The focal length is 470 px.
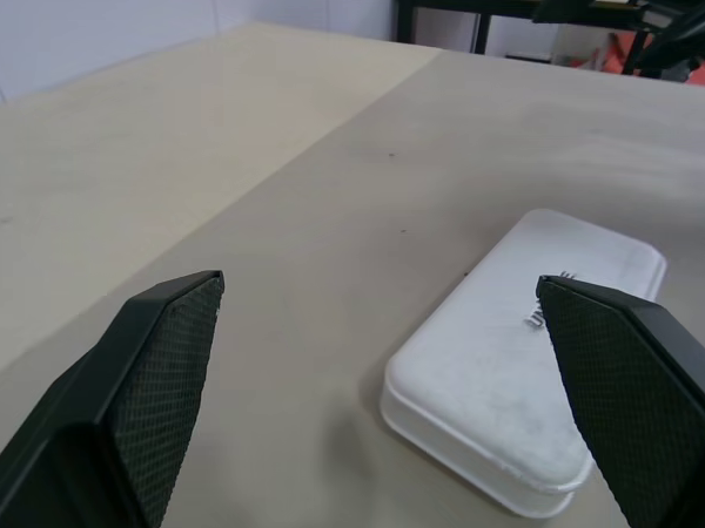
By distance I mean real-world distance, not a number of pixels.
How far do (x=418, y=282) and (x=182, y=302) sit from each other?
190 mm

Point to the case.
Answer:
(529, 387)

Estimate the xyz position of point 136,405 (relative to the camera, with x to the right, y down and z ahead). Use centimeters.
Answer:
(-2.9, 1.9, 6.3)

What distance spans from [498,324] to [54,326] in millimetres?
217

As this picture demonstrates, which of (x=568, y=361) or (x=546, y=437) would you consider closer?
(x=568, y=361)

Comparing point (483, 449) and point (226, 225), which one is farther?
point (226, 225)

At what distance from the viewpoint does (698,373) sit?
6.2 centimetres

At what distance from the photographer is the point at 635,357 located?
0.229ft

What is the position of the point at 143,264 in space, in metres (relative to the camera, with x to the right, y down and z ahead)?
(-0.124, 0.000, 0.273)

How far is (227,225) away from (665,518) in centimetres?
28.2

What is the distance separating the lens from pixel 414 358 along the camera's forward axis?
0.610ft

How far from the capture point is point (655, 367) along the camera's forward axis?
0.066 meters

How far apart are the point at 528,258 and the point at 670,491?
19.1cm

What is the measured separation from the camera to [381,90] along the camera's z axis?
21.28 inches

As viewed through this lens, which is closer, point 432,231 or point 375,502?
point 375,502

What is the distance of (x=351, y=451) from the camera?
0.579 feet

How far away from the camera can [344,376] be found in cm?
20.4

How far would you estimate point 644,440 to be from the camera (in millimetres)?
68
